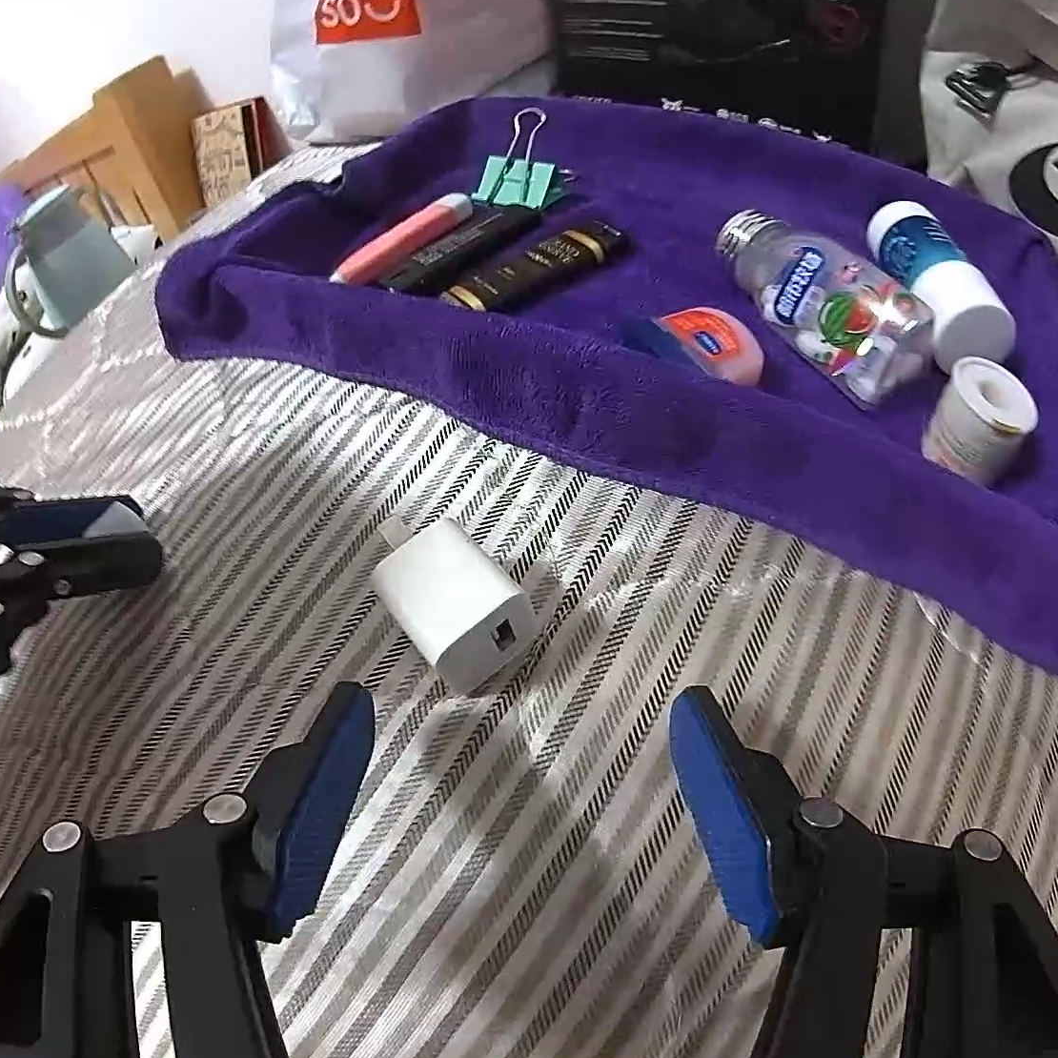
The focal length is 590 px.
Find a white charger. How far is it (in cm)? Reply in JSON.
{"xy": [457, 601], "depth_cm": 12.3}
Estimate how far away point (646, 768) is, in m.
0.123
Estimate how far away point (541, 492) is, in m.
0.167
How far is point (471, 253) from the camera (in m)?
0.220
